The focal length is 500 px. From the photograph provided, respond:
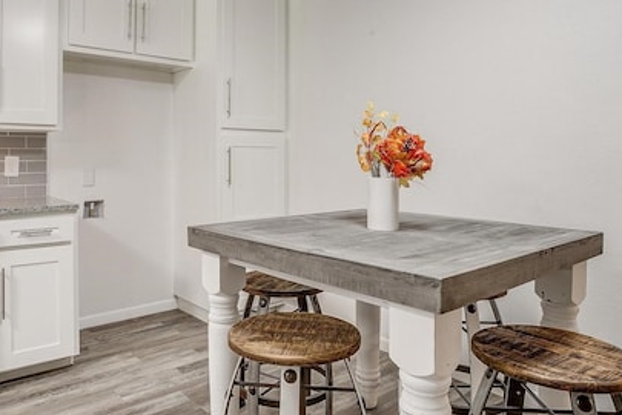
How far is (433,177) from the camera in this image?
2.75 metres

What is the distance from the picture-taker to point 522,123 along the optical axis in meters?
2.41

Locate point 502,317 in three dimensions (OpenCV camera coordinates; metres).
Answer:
(0.90, 0.51, 2.55)

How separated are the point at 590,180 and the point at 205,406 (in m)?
1.94

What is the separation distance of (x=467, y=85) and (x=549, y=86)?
387mm

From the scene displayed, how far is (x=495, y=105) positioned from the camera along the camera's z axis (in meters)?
2.50

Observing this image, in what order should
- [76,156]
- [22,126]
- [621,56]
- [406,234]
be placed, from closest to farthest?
[406,234]
[621,56]
[22,126]
[76,156]

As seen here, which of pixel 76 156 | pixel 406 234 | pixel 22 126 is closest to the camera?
pixel 406 234

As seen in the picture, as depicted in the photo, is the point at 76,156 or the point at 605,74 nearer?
the point at 605,74

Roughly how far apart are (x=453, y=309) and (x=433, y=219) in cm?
106

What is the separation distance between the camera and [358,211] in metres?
2.45

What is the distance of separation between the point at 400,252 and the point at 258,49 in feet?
7.55

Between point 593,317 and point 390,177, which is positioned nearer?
point 390,177

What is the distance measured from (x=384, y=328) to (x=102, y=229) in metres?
1.94

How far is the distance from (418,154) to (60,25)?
2174mm

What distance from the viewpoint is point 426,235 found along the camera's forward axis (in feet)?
5.63

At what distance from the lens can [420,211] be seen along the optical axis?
283 cm

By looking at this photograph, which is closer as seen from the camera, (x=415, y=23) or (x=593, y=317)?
(x=593, y=317)

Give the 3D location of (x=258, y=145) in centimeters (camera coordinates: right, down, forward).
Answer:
(-36, -42, 335)

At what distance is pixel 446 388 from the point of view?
1231 millimetres

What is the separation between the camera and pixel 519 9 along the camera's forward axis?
7.81ft

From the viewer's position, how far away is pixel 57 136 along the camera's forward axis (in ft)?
9.83

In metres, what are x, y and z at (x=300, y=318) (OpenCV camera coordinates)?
(-0.04, 0.36, 1.69)
